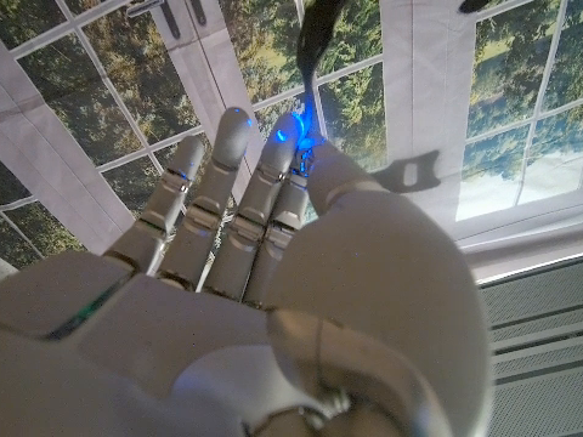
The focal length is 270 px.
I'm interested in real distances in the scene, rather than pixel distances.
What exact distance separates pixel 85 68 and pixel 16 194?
0.31 meters

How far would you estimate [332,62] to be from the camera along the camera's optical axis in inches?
18.44

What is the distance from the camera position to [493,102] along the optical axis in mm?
548

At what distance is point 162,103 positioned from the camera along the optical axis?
1.487 feet

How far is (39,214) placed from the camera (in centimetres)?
52.7

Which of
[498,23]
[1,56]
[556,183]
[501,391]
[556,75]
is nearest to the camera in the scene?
[1,56]

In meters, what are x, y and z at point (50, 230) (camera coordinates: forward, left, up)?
(0.552, 0.546, -0.024)

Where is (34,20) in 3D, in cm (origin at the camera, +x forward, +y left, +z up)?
(36.2, 37.5, 26.8)

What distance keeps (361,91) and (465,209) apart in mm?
374

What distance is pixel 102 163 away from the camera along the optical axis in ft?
1.61

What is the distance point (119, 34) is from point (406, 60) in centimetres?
45.6

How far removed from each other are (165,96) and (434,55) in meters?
0.45

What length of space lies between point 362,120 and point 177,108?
335mm

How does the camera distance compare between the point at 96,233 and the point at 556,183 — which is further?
the point at 556,183

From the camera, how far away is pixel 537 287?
1442 mm

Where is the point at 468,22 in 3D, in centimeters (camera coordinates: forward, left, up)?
(47.2, -27.0, 28.1)

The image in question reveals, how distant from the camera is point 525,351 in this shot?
126.3cm

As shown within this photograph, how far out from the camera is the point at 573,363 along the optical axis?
4.040ft

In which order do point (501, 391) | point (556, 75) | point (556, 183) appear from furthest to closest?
point (501, 391)
point (556, 183)
point (556, 75)

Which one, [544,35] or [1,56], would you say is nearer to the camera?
[1,56]

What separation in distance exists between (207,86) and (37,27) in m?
0.25

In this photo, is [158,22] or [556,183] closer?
[158,22]

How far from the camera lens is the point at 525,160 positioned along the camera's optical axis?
627 millimetres
